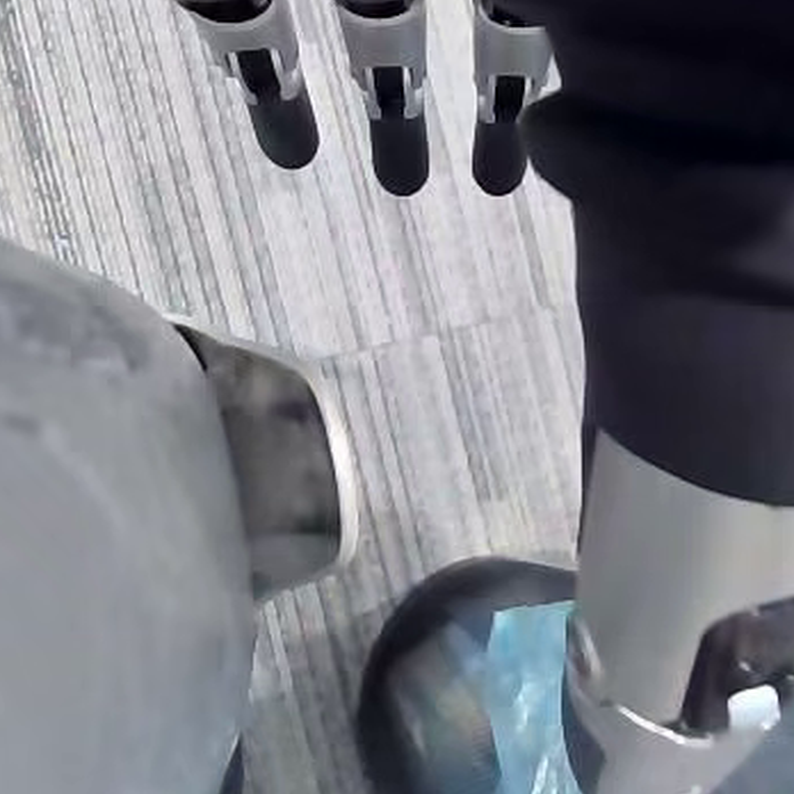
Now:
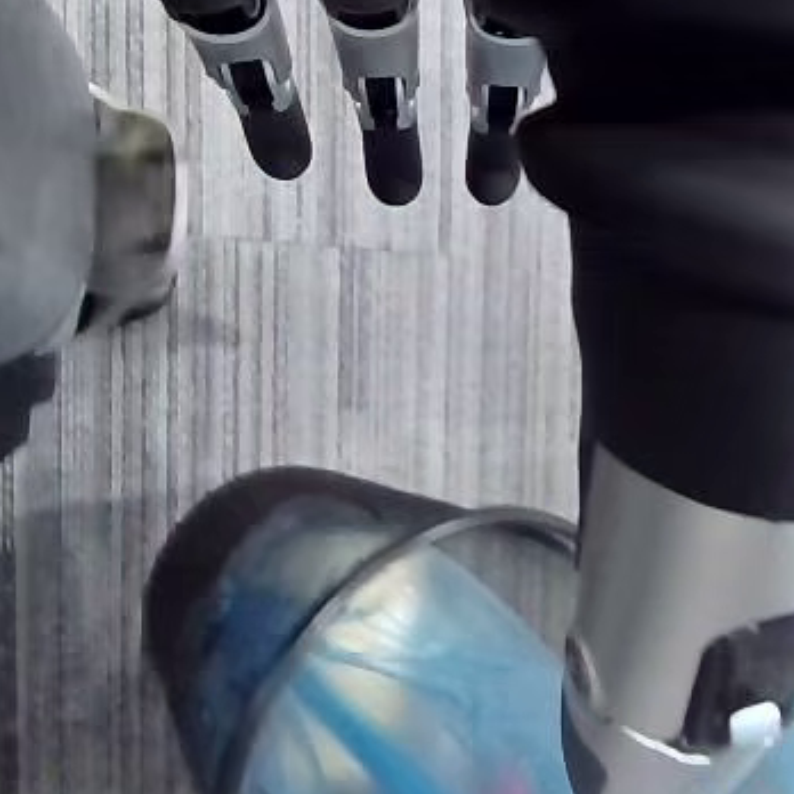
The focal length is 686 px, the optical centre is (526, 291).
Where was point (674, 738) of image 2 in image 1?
on the gripper
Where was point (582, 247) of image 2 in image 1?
on the gripper
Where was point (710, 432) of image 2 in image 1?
on the gripper
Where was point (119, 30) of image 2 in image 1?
[161, 183]
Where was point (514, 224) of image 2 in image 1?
hidden
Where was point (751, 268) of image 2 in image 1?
on the gripper
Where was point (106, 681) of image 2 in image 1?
out of view
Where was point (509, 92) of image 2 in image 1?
on the gripper
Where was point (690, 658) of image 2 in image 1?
on the gripper
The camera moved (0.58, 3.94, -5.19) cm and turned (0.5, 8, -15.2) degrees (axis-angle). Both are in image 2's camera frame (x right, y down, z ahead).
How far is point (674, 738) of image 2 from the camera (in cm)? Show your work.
Same point in image 1: it moves with the camera, so can't triangulate
Depth by eye ≈ 8.6 cm
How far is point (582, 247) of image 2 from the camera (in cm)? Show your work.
Same point in image 1: it moves with the camera, so can't triangulate
Depth by eye ≈ 6.7 cm
